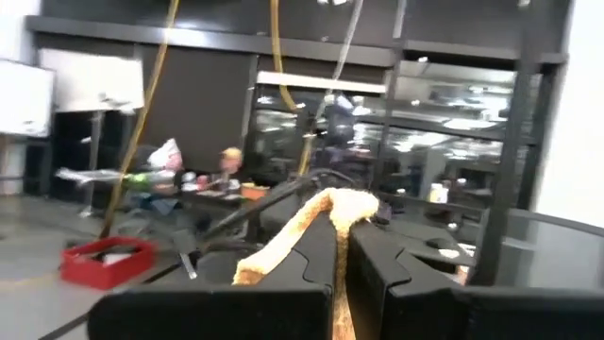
Query: Give me the range from the camera to the point at (11,240).
1: 777 cm 2: 493 cm 3: 313 cm 4: 1224 cm
Result: 3
Query: Please identify which of the point at (302,279) and the point at (195,50) is nearest the camera.
1: the point at (302,279) 2: the point at (195,50)
Result: 1
Query: Range to the point at (371,32)?
1: 176 cm 2: 330 cm
Result: 2
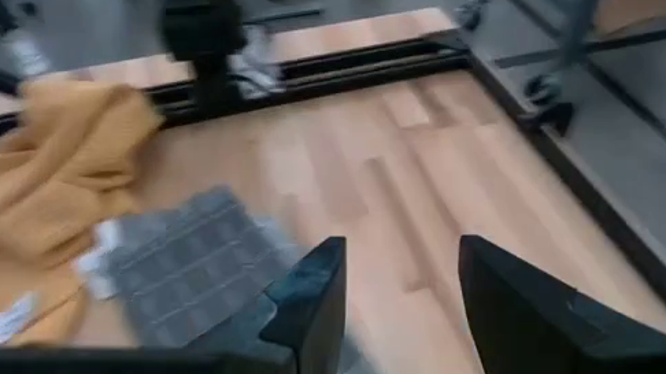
Query: Give me the range from the camera to the point at (47,263).
1: 45 cm 2: 97 cm
Result: 1
Query: Please identify which of the point at (539,352) and the point at (278,123) is nearest the camera.
1: the point at (278,123) 2: the point at (539,352)
Result: 2
Query: Range to the point at (198,219)?
1: 19 cm 2: 30 cm 3: 12 cm 4: 46 cm
Result: 4
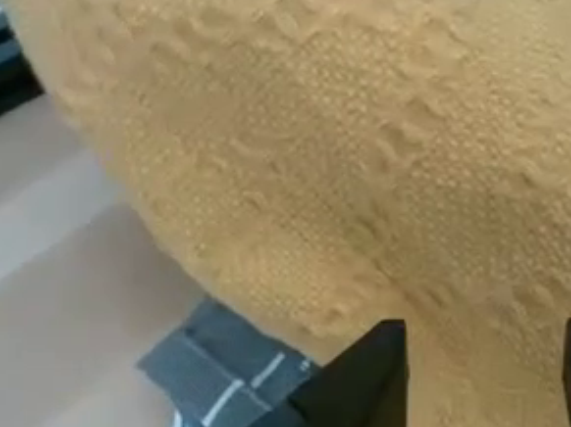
Query: Give me the range from the camera to the point at (89,332).
1: 10 cm 2: 4 cm 3: 21 cm
Result: 3
Query: Please identify which of the point at (354,426) and the point at (542,226) is nearest the camera.
1: the point at (542,226) 2: the point at (354,426)
Result: 2
Query: Range to the point at (566,296)?
1: 19 cm 2: 11 cm
Result: 2
